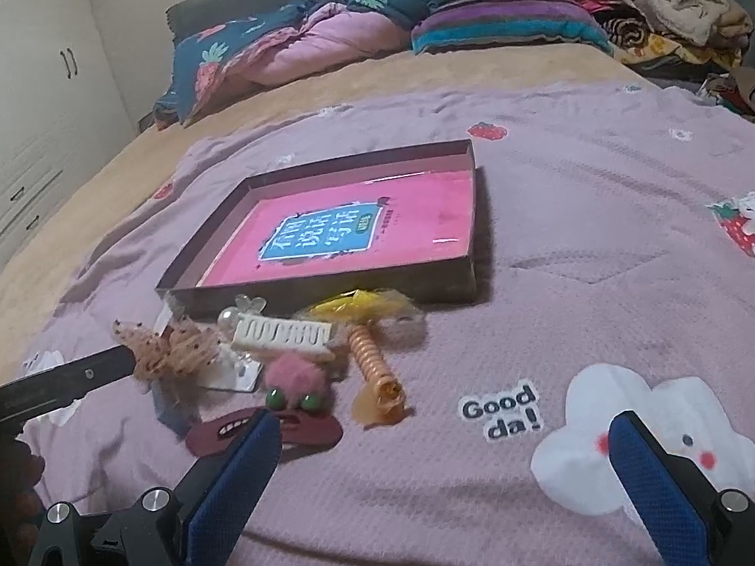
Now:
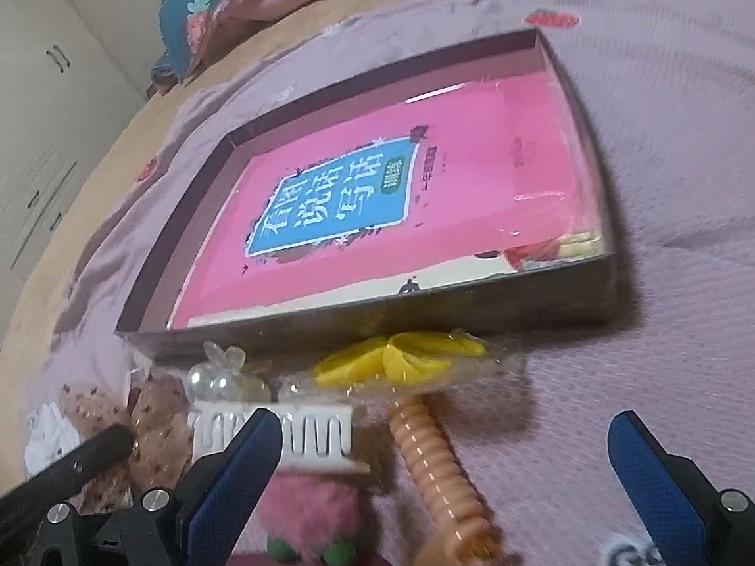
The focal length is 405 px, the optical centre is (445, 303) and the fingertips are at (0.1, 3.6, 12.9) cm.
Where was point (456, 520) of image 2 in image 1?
[379, 376]
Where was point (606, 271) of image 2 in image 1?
[467, 264]
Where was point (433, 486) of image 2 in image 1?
[368, 364]
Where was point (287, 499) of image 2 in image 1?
[288, 363]
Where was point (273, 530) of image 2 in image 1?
[276, 382]
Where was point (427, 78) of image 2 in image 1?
[393, 166]
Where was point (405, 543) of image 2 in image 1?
[348, 403]
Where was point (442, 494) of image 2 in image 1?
[372, 366]
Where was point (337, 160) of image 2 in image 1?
[327, 210]
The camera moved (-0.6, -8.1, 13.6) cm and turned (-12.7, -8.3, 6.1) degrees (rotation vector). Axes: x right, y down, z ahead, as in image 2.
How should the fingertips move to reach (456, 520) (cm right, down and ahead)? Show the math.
Same point in image 1: (379, 376)
Lens distortion: too large to triangulate
Depth ≈ 12.1 cm
Right of the camera ≈ 0.4 cm
Down from the camera ≈ 7.3 cm
From the fingertips = (right, down, depth) - fingertips = (0.4, 7.3, 12.1) - (0.1, 3.6, 12.9) = (0.3, 3.7, -0.8) cm
Between the fingers? no
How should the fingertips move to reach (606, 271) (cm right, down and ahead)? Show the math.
Same point in image 1: (467, 264)
Lens distortion: small
Without the rotation = (467, 264) rotated by (12.7, 8.3, -6.1) degrees = (520, 163)
Shift in y = 163 - 271 = -108 px
Pixels from centre = 163 - 303 = -140 px
Depth = (focal length × move down - pixels from centre × move ahead) / shift = (405 × (-8.1) - (-140) × 13.6) / (-108) = (-3280.5 - (-1904)) / (-108) = -1376.5 / (-108) = 12.7 cm
Right of the camera ≈ 5.4 cm
Down from the camera ≈ -1.1 cm
From the fingertips = (right, down, depth) - fingertips = (5.4, -1.1, 12.7) - (0.1, 3.6, 12.9) = (5.3, -4.7, -0.2) cm
Between the fingers? no
